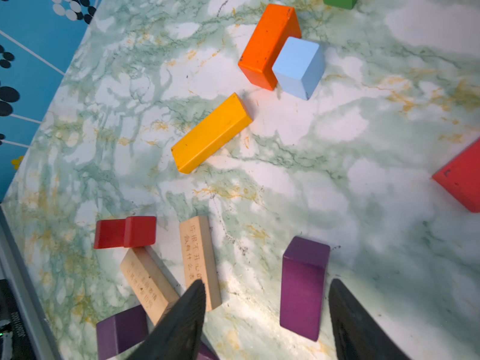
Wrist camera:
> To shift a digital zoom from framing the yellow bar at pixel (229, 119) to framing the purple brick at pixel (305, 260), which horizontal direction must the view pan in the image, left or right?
Right.
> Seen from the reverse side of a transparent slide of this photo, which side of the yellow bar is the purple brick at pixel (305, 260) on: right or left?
Left.
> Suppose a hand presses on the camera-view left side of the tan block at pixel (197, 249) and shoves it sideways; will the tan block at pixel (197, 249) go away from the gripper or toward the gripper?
Toward the gripper.
